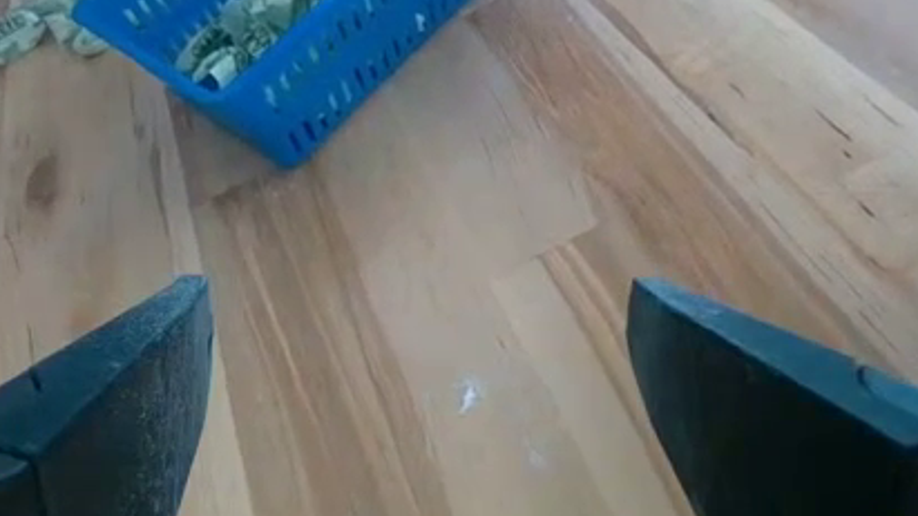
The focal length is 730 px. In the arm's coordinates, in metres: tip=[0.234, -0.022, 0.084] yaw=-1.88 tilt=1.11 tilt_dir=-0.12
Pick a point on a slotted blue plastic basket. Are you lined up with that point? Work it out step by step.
Slotted blue plastic basket: pixel (150, 7)
Where the gripper would land if it went straight down: (552, 505)
Offset right in the image ≈ -0.132 m
Offset up in the image ≈ 0.207 m
Image right, in the arm's axes = (cos(yaw), sin(yaw)) = (cos(-1.88), sin(-1.88)) = (-0.304, -0.953)
Image up, in the arm's axes = (-sin(yaw), cos(yaw)) = (0.953, -0.304)
Move = offset right * image right + offset up * image up = -0.132 * (-0.304, -0.953) + 0.207 * (0.953, -0.304) = (0.237, 0.063) m
Target = tip + move = (0.234, -0.022) + (0.237, 0.063) = (0.471, 0.041) m
Length of the move = sqrt(0.237^2 + 0.063^2) = 0.245 m
Lined up (within 0.02 m)? 0.245 >= 0.02, so no
